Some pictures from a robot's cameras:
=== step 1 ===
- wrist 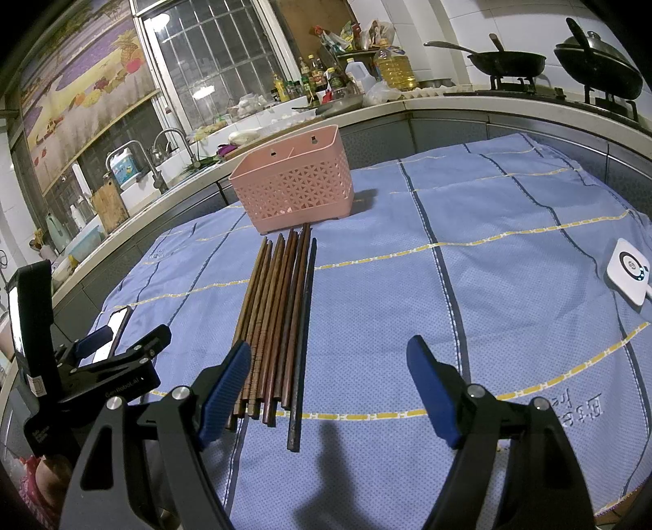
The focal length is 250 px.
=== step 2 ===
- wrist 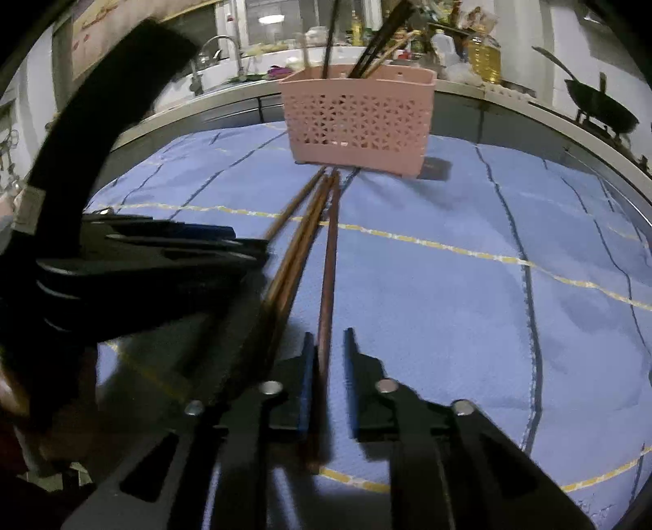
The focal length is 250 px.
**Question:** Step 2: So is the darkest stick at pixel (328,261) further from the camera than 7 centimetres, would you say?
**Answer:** Yes

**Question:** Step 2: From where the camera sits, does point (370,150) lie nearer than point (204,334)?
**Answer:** No

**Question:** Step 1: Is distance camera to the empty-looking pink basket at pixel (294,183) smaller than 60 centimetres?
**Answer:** Yes

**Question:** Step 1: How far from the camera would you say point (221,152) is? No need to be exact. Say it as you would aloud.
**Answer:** Ninety-two centimetres

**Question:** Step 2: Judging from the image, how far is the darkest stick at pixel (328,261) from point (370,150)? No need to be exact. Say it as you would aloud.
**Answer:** Fourteen centimetres

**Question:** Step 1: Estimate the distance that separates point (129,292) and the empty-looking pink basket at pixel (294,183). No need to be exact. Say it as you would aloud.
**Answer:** Forty-two centimetres

